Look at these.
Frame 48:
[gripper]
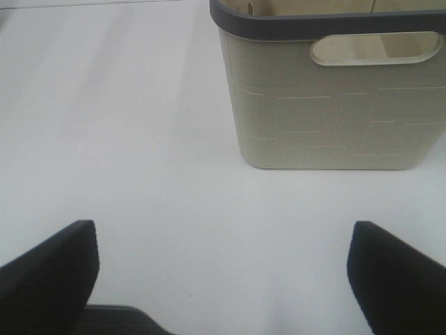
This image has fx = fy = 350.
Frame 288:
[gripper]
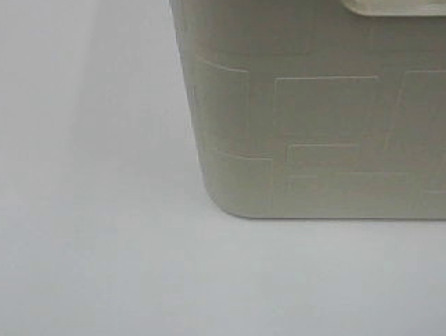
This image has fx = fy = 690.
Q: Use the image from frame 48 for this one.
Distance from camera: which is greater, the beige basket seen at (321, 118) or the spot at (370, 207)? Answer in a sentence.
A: From the camera's viewpoint, the farther of the beige basket seen at (321, 118) and the spot at (370, 207) is the spot at (370, 207).
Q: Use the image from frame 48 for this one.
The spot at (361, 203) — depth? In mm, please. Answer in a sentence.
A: The spot at (361, 203) lies at roughly 325 mm from the camera.
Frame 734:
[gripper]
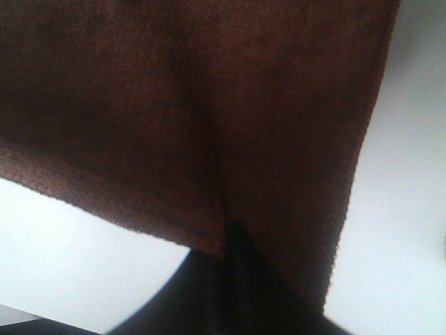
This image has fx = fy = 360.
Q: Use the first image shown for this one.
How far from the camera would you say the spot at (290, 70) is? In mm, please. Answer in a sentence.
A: The estimated depth of the spot at (290, 70) from the camera is 227 mm.
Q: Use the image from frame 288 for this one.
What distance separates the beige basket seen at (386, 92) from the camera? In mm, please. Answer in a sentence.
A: Relative to the camera, the beige basket seen at (386, 92) sits at a depth of 260 mm.
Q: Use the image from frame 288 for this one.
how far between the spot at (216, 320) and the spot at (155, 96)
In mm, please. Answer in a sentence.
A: A straight line from the spot at (216, 320) to the spot at (155, 96) would be 152 mm long.
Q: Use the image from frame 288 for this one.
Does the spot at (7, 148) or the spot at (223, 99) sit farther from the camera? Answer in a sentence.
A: Of the spot at (7, 148) and the spot at (223, 99), the one with the larger depth is the spot at (7, 148).
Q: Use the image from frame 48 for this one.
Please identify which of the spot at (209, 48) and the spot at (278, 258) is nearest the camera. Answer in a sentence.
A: Out of the spot at (209, 48) and the spot at (278, 258), closest to the camera is the spot at (278, 258).
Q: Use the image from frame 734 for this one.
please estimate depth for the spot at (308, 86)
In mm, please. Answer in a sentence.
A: The distance between the lens and the spot at (308, 86) is 147 mm.
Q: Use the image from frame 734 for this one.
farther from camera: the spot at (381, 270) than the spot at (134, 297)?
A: nope
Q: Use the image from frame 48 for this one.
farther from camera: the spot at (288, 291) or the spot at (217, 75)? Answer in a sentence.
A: Of the spot at (288, 291) and the spot at (217, 75), the one with the larger depth is the spot at (217, 75).
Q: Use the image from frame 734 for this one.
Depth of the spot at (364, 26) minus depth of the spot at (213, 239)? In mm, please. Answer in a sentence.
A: The spot at (364, 26) is farther from the camera than the spot at (213, 239) by 38 mm.
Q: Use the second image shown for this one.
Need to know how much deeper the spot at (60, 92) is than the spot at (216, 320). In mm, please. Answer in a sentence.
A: Depth-wise, the spot at (60, 92) exceeds the spot at (216, 320) by 97 mm.
